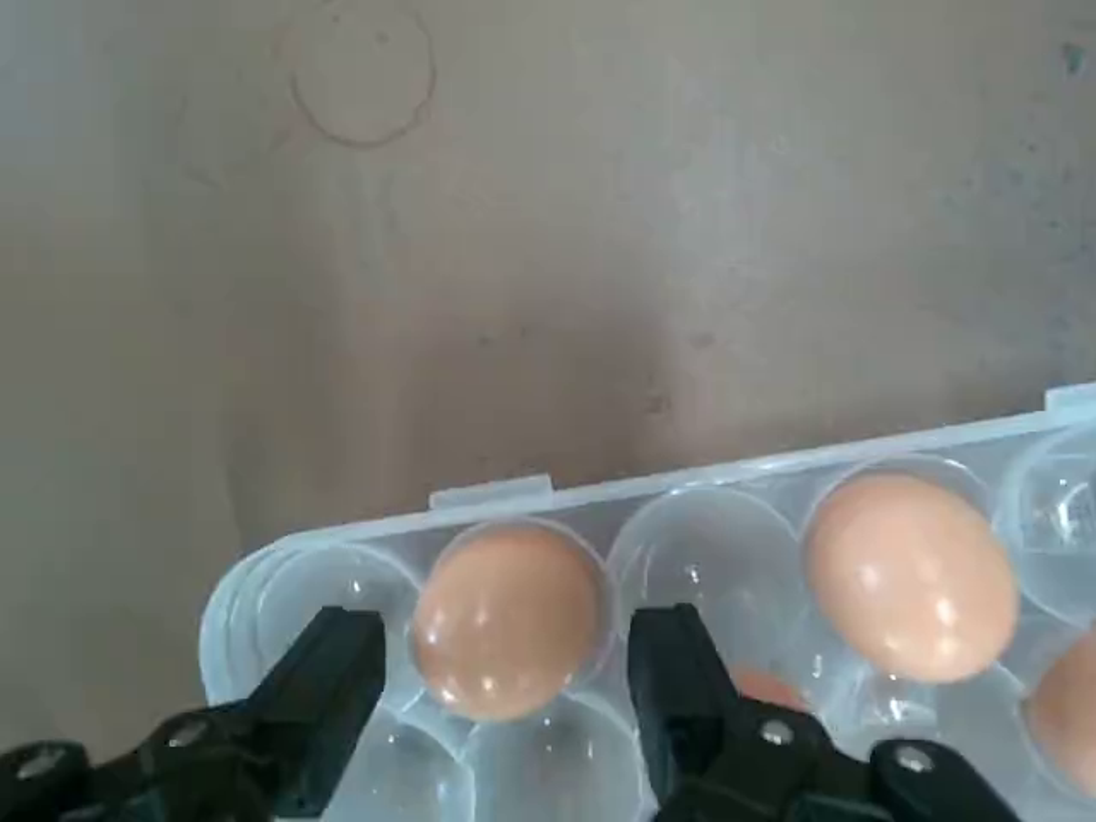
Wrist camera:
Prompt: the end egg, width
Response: 1.7 inches, roughly.

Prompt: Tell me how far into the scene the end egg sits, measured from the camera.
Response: I'd estimate 5.7 inches.

